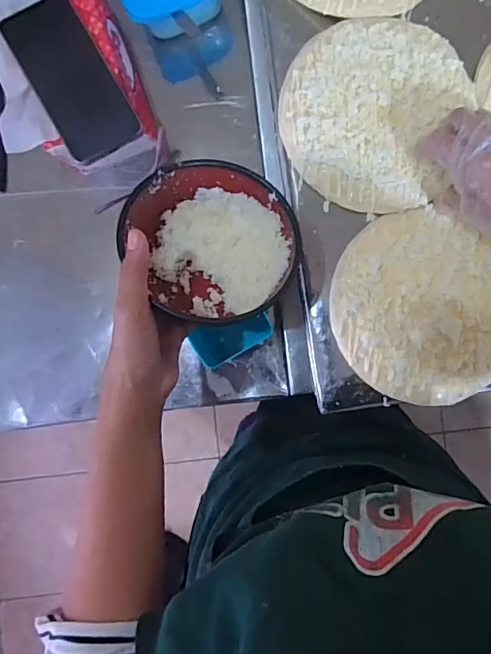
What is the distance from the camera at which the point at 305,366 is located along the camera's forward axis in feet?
1.707

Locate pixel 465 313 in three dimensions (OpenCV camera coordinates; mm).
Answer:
(224, -14, 456)

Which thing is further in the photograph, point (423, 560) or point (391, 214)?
point (391, 214)

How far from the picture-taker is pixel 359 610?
228 mm

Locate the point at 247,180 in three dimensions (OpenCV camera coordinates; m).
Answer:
(0.003, -0.128, 0.408)

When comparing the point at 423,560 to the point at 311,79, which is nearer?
the point at 423,560

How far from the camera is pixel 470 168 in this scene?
37.5 centimetres

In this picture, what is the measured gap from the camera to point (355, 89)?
0.458 metres

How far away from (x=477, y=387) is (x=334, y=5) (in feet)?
1.379

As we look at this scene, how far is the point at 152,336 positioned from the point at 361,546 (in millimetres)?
200

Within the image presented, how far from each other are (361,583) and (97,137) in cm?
46.2

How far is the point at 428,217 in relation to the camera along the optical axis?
0.462 metres

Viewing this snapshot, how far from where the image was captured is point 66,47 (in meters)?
0.500

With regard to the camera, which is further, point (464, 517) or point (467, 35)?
point (467, 35)

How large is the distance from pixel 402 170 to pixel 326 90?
11.0 centimetres

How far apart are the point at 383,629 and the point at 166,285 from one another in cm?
30.5

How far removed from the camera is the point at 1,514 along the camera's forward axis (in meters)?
1.384

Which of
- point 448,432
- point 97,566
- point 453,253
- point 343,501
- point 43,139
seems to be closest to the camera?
point 343,501

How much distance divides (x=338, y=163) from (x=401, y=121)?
79 millimetres

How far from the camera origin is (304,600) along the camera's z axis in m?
0.225

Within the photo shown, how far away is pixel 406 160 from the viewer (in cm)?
45.4

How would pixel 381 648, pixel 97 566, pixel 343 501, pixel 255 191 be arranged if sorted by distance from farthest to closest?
pixel 255 191 → pixel 97 566 → pixel 343 501 → pixel 381 648

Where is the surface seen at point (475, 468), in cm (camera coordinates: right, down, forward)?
(63.0, 38.2, 124.2)
